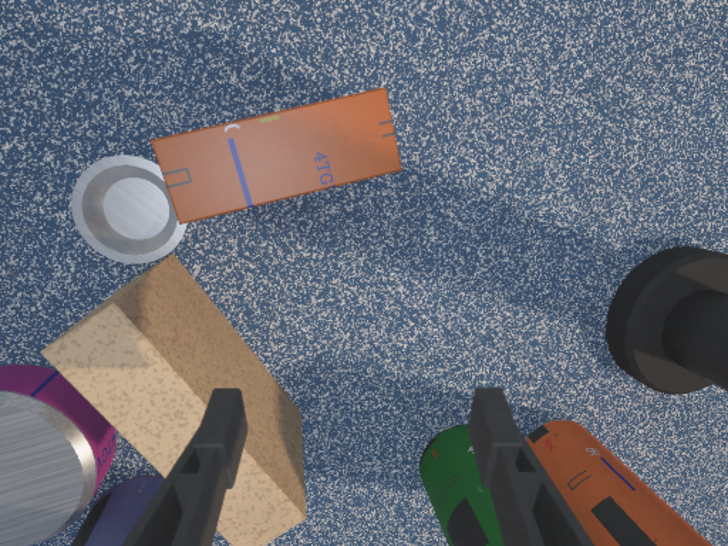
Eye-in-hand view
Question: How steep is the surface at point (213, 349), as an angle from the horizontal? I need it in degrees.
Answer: ~90 deg

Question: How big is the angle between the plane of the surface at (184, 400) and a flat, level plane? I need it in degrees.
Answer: ~1 deg

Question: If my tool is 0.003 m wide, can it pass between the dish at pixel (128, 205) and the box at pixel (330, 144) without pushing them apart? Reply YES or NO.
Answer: YES

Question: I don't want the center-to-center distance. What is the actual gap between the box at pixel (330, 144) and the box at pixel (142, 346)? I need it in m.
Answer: ~0.029 m

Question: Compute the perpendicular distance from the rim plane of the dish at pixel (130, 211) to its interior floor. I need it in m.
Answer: ~0.008 m

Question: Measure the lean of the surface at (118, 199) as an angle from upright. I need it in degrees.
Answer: ~90 deg

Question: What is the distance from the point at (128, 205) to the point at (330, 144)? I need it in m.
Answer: ~0.112 m

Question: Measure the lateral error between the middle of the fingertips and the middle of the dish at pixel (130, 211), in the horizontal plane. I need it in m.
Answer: ~0.103 m

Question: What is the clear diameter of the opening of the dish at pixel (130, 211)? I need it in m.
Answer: ~0.042 m

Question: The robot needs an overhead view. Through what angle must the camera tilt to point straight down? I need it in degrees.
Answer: ~17 deg

